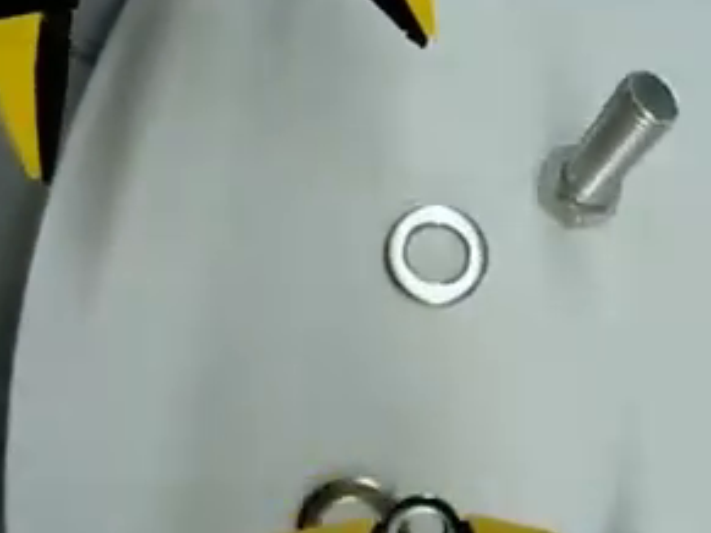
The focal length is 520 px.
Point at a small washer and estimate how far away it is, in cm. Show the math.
Pixel: (433, 294)
Opposite edges: (436, 204), (436, 304)
Size in the image = 304 − 204 = 100 px
True size ≈ 3.6 cm
Depth = focal length × true size / size in the image = 520 × 3.6 / 100 = 18.7 cm
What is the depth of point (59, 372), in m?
0.161
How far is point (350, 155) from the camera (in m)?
0.186
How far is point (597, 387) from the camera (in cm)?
16.9
